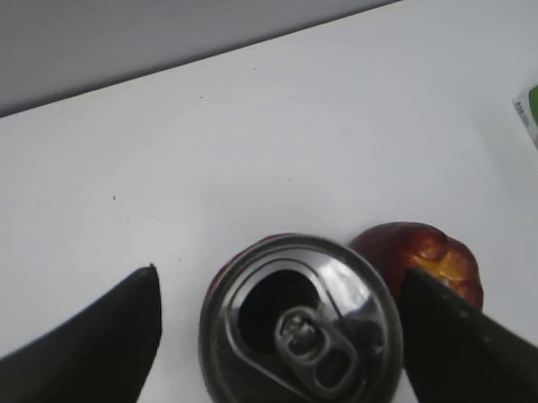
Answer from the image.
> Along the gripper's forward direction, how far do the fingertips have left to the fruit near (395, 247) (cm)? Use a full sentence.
Only counting the approach direction, the fruit near (395, 247) is forward of the fingertip plane by 7.8 cm.
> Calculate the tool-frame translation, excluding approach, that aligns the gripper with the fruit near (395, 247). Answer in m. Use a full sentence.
The alignment correction needed for the fruit near (395, 247) in the gripper's frame is 0.059 m right and 0.027 m down.
